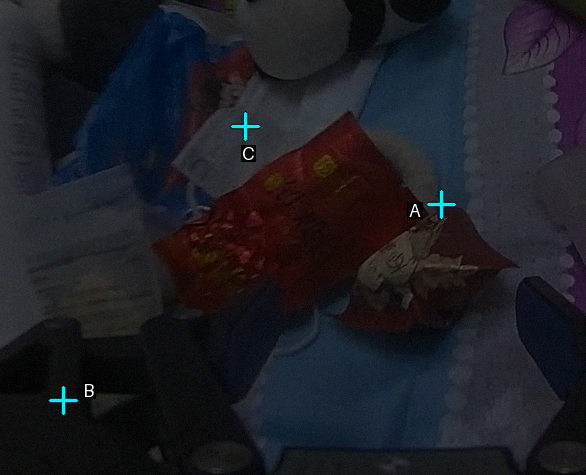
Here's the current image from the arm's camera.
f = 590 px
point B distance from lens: 7.8 cm
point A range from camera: 23.1 cm
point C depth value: 26.5 cm
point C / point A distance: 9.6 cm
